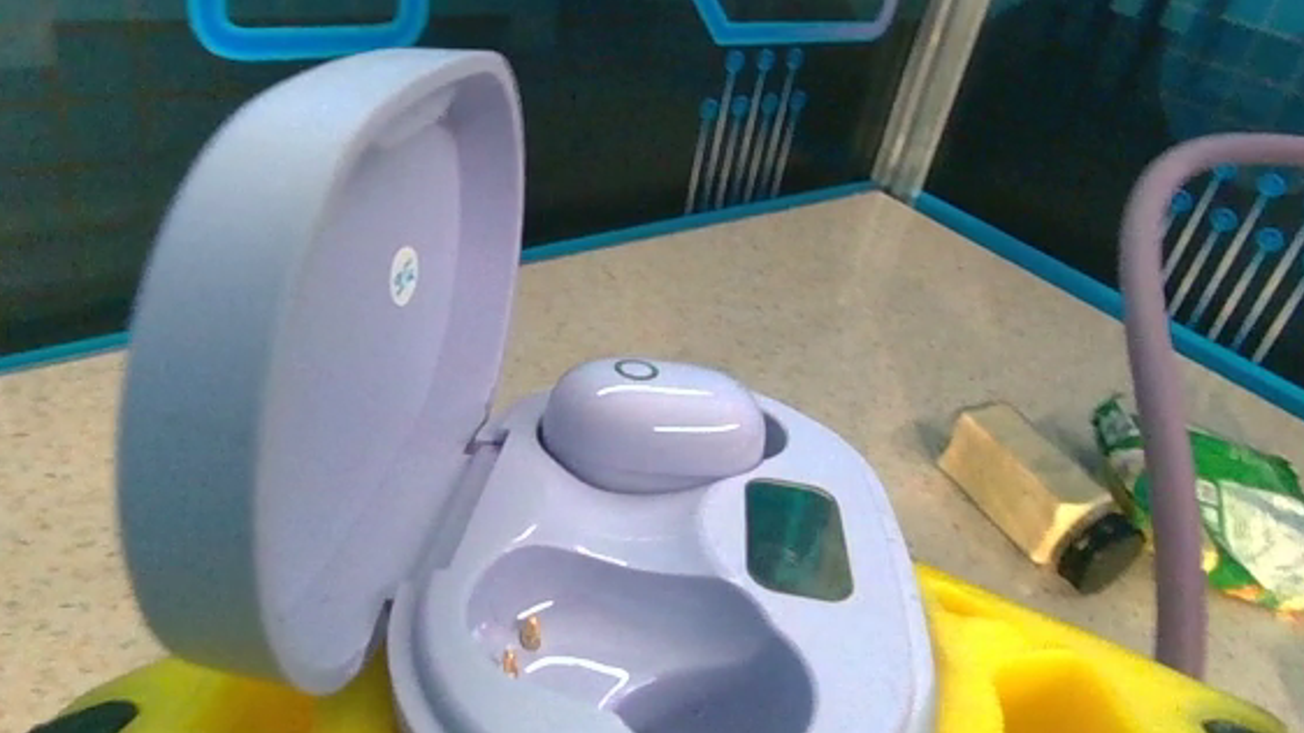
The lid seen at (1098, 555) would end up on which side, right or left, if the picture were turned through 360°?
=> right
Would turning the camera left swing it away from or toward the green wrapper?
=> away from
